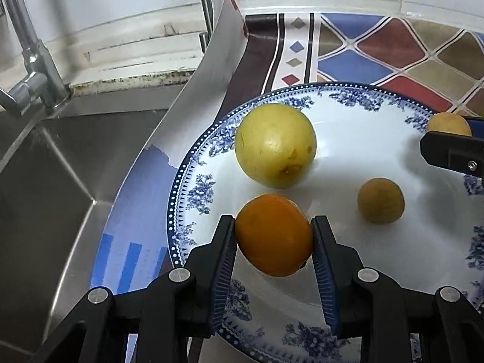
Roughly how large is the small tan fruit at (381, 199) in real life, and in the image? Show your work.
Actual span: about 2.6 cm
Edges: (381, 177), (381, 224)
Apparent span = 224 - 177 = 47 px
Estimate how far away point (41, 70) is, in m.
0.28
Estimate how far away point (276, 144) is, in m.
0.15
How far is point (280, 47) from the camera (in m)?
0.32
